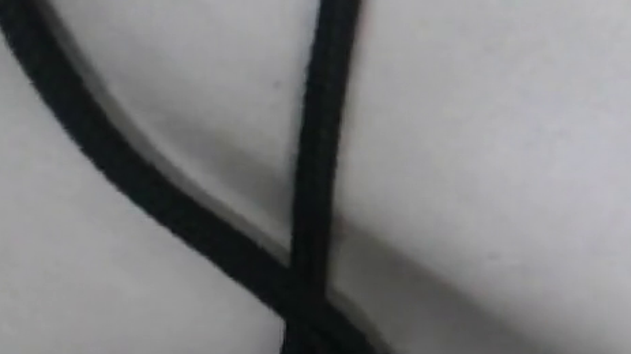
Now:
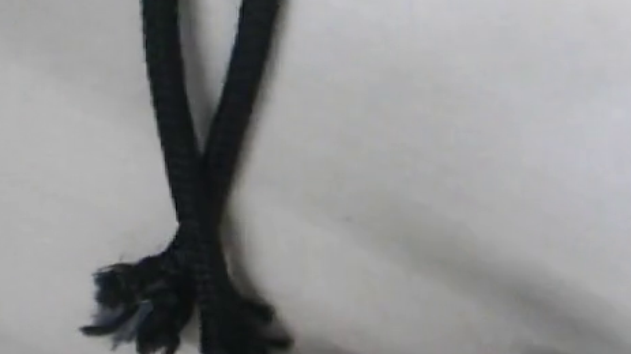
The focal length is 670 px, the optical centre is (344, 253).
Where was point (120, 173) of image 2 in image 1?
out of view
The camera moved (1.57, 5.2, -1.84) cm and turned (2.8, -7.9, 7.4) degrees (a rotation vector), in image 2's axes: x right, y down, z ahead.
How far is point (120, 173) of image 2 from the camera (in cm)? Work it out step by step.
Same point in image 1: out of view, so can't triangulate
Depth ≈ 14.3 cm
